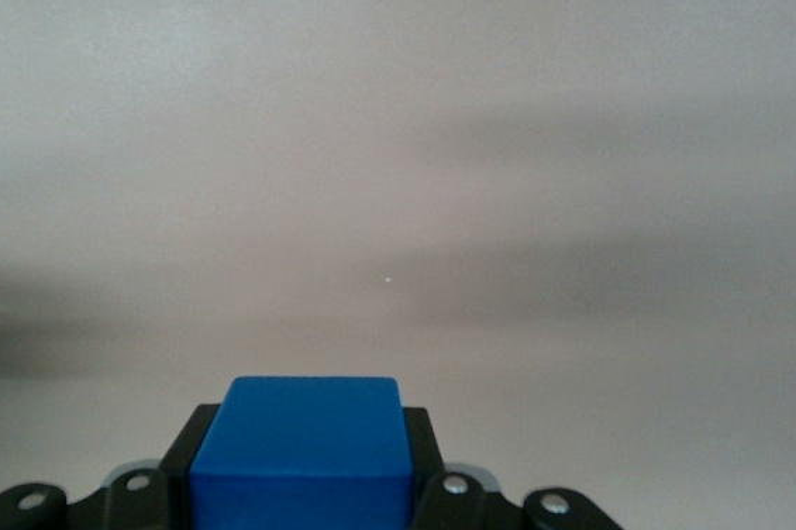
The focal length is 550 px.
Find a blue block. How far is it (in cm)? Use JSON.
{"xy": [302, 470], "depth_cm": 11.8}
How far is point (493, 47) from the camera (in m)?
0.35
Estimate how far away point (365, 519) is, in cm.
11.8
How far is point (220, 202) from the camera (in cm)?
39.5
